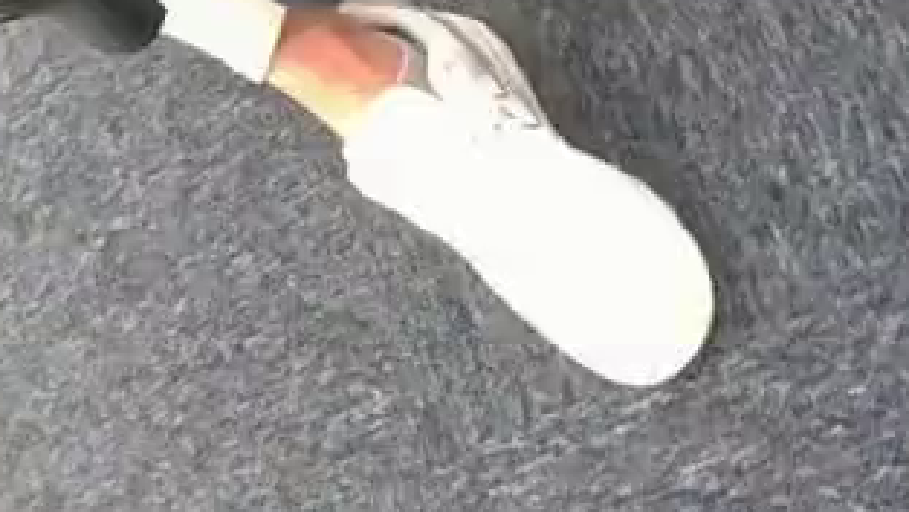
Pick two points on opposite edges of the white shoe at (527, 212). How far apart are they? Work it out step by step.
Real size ≈ 21.0 cm
Opposite edges: (399, 84), (682, 366)
Apparent size = √((682 − 399)² + (366 − 84)²) = 400 px
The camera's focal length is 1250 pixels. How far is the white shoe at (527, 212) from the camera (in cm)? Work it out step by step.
Distance = focal length × real size ÷ apparent size = 1250 × 21.0 ÷ 400 = 65.6 cm
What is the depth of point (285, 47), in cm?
65.9
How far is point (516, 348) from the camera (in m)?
0.741
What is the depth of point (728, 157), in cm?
65.6
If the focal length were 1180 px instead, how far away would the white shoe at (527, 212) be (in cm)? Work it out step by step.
Distance = focal length × real size ÷ apparent size = 1180 × 21.0 ÷ 400 = 62.0 cm
